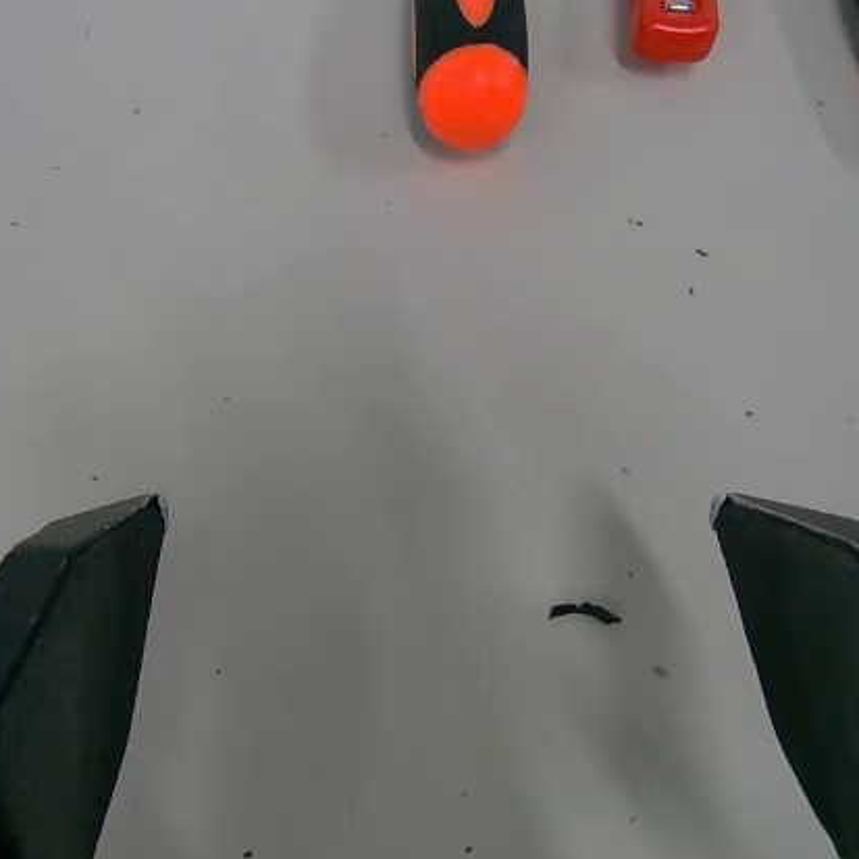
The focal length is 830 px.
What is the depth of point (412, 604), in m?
0.137
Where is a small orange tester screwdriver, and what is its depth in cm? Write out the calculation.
Pixel: (471, 34)
Endpoints: (414, 66), (527, 66)
Apparent span = 527 − 414 = 113 px
True span ≈ 2.2 cm
Distance from the camera = focal length × true span / apparent span = 830 × 2.2 / 113 = 16.2 cm
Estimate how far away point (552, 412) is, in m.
0.148
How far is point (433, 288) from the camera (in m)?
0.157
